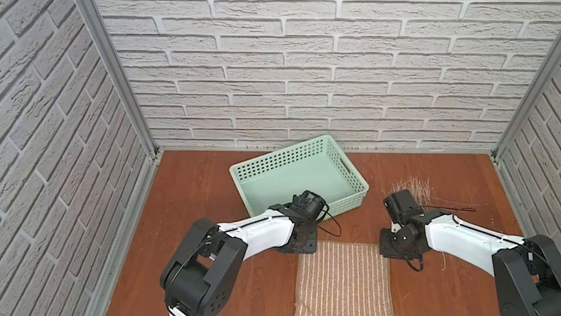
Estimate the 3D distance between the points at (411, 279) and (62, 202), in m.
0.851
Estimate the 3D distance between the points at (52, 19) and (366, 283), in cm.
93.5
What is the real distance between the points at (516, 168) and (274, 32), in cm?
86.6
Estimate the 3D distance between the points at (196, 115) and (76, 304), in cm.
61.9
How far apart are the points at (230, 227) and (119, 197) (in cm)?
65.4
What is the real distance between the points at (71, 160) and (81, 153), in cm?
4.3
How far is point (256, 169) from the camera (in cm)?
112.7
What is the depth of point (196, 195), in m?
1.120
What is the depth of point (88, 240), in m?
0.924
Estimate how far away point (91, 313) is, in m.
0.933
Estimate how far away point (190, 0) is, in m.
0.888
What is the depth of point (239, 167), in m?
1.095
